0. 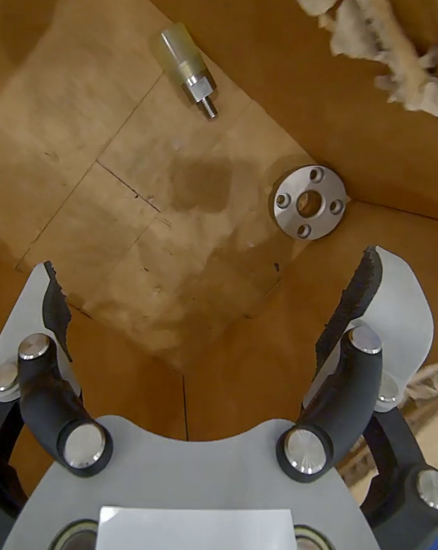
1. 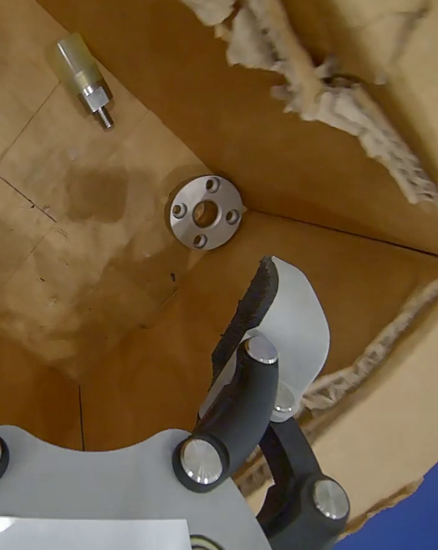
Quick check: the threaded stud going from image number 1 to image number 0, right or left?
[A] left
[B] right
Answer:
B
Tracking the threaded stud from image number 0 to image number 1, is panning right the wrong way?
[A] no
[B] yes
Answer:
B
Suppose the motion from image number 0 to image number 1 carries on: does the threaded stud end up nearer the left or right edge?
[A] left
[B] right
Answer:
A
